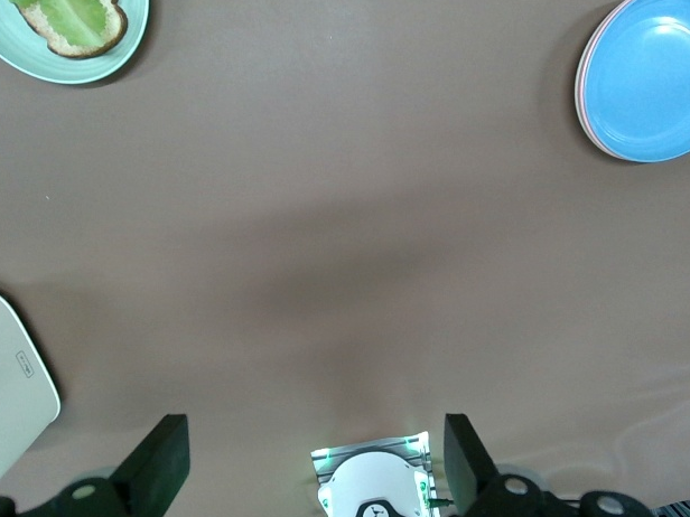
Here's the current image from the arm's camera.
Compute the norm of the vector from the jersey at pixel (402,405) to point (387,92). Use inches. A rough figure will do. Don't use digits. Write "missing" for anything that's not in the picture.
missing

Is point (658,77) at less than 40 inches from the camera? Reply YES or NO.
YES

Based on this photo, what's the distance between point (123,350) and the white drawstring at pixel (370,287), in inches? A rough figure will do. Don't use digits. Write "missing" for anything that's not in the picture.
missing

Compare the depth of point (373,454) and the blue plate. Which is farther? Write "missing" for anything that's not in the picture.
Point (373,454)

